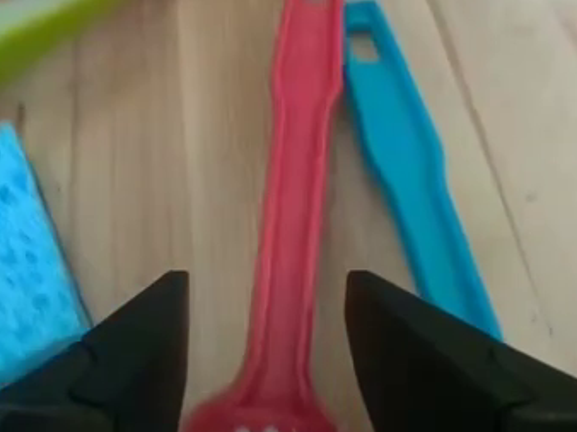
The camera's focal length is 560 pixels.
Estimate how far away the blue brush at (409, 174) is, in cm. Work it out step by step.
Actual size ≈ 2.0 cm
Edge pixels: (377, 186), (445, 162)
Apparent size = √((445 − 377)² + (186 − 162)²) = 72 px
Depth = focal length × actual size ÷ apparent size = 560 × 2.0 ÷ 72 = 15.6 cm
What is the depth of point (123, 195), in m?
0.154
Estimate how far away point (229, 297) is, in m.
0.140
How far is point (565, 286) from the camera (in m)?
0.141
